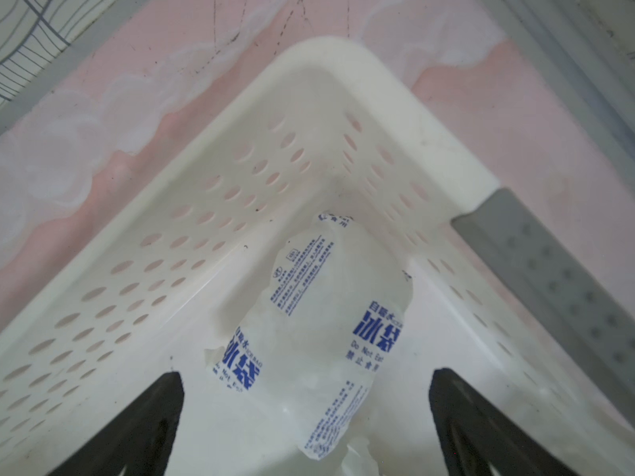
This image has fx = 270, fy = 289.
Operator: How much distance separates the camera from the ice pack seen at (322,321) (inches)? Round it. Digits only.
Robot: 5
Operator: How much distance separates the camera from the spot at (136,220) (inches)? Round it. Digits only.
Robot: 3
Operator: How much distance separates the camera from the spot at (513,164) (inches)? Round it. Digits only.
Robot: 6
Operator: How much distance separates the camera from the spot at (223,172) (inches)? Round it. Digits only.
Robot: 4
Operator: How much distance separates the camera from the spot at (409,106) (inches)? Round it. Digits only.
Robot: 3
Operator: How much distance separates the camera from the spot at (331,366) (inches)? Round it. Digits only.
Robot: 5
